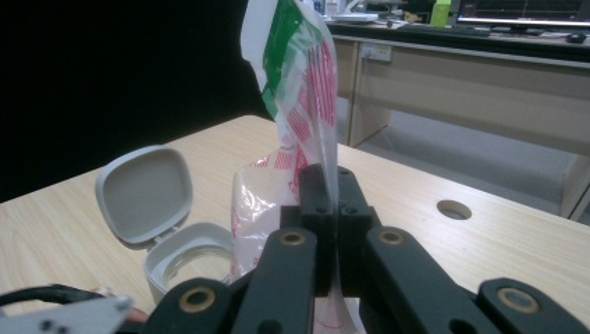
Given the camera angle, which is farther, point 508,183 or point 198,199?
point 508,183

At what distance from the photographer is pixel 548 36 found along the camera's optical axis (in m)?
1.332

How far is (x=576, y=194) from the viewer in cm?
145.8

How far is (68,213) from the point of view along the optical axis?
1.474 feet

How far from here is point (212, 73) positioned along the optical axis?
1.043 m

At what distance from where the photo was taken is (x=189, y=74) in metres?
0.983

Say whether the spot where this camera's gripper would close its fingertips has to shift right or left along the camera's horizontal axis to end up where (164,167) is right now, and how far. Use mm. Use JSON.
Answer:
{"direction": "left", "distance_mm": 120}

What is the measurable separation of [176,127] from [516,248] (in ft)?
3.100

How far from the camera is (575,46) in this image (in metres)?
1.174

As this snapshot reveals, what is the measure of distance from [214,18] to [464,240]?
0.969 meters

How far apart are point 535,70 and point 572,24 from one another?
0.442 m

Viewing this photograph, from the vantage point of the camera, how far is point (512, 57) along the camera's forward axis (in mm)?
1294

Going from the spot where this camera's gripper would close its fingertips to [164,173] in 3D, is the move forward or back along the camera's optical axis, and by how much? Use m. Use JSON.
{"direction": "forward", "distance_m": 0.148}

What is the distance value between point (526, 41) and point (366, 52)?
0.766 meters

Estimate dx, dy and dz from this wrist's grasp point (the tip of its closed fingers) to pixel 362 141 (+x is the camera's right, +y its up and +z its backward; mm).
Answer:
(495, 197, -2133)

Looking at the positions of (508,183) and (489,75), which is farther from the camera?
(508,183)

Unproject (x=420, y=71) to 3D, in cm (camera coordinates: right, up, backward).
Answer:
(69.7, 52.6, -166.2)

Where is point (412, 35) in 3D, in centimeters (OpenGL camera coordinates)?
(59.2, 66.0, -150.9)

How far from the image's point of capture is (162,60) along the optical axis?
2.958 ft

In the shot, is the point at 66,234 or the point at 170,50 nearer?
the point at 66,234

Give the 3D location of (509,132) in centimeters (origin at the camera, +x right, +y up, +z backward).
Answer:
(110.6, 17.5, -154.1)

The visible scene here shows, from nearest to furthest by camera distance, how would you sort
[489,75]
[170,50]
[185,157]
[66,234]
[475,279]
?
[475,279] → [66,234] → [185,157] → [170,50] → [489,75]

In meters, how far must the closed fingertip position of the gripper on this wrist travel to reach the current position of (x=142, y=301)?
0.306

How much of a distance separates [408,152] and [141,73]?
1.783m

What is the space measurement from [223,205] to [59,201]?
0.261 meters

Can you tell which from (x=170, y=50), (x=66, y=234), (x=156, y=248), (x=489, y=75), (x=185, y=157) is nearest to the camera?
(x=156, y=248)

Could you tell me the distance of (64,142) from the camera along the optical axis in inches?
30.02
